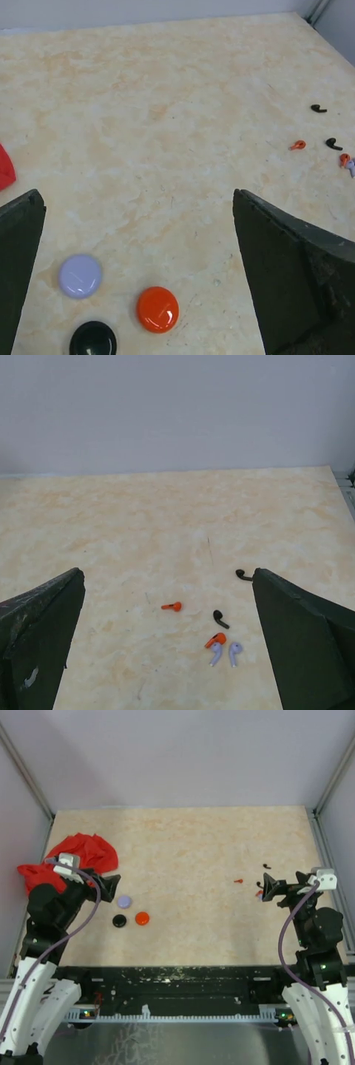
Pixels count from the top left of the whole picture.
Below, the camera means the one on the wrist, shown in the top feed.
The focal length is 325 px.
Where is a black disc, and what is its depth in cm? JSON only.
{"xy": [92, 339], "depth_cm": 33.2}
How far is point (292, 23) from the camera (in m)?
0.830
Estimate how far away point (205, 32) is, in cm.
73.2
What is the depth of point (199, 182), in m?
0.490
